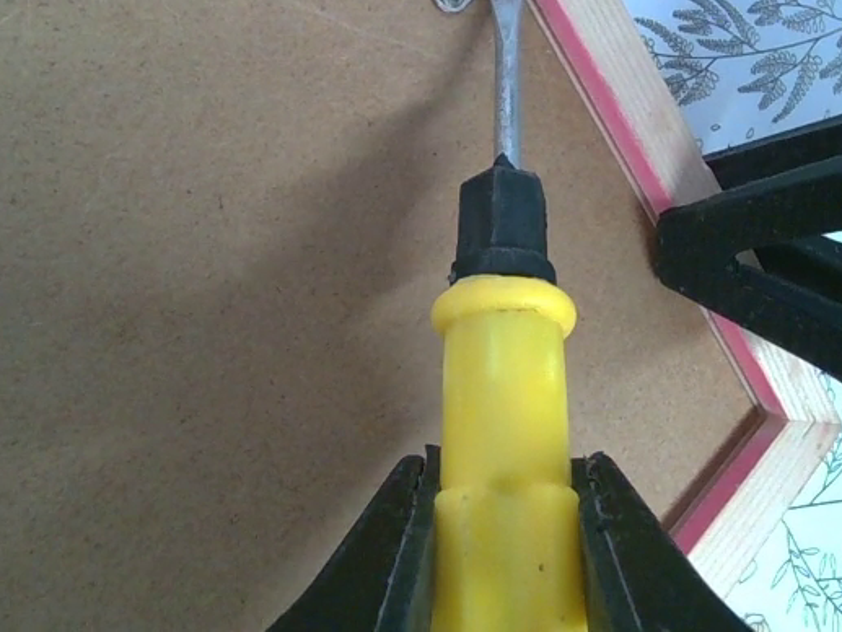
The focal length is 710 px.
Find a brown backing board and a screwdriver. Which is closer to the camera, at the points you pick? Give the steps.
Brown backing board: at (145, 87), depth ≈ 10.0 cm
Screwdriver: at (510, 562), depth ≈ 7.2 cm
Compare the depths: 7.2 < 10.0
Closer to the camera: screwdriver
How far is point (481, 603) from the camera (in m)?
0.071
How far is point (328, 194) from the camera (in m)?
0.113
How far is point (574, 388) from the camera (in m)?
0.136
